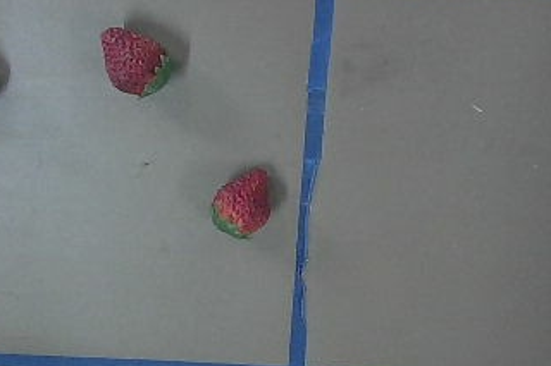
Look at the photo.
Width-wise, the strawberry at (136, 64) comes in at 0.033 metres.
